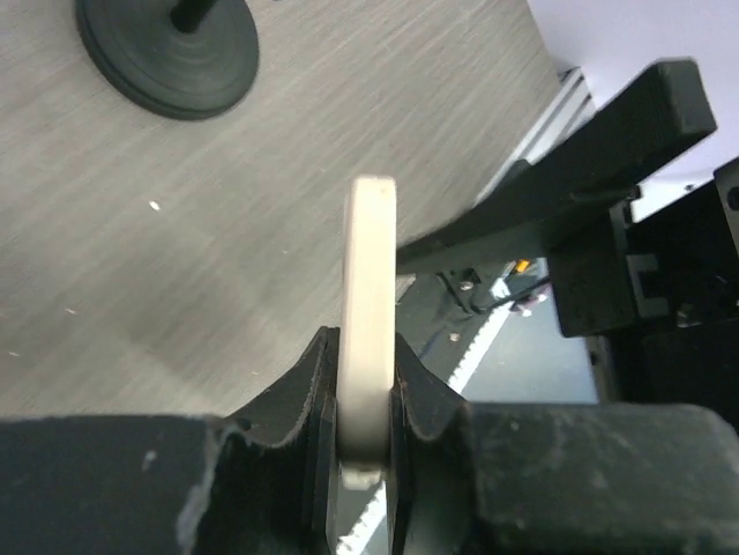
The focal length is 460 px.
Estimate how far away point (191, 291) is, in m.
0.304
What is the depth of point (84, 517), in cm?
3.0
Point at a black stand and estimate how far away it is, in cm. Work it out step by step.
Position in the image: (183, 58)
Edge pixels: (94, 60), (258, 60)
Apparent size = 258 − 94 = 164 px
Physical size ≈ 10.2 cm
Distance from the camera = focal length × physical size ÷ apparent size = 460 × 10.2 ÷ 164 = 28.6 cm
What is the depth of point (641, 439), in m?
0.033
